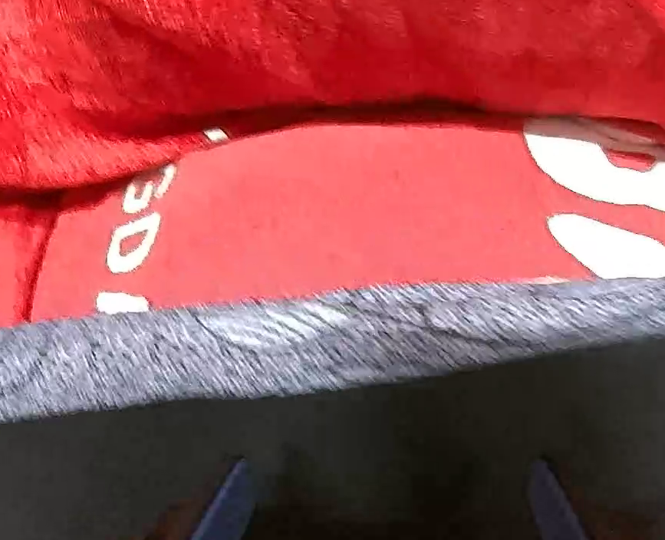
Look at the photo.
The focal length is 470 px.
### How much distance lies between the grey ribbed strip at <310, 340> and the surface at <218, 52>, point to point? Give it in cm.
Roughly 10.4 centimeters.

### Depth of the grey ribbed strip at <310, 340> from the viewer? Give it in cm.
Close to 14.7 centimeters.

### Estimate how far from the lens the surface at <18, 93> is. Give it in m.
The camera is 0.165 meters from the surface at <18, 93>.

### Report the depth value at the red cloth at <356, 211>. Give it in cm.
Estimated at 18.7 centimeters.

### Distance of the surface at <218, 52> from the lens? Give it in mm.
Depth: 150 millimeters.

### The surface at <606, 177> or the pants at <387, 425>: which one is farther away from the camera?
The surface at <606, 177> lies farther out.

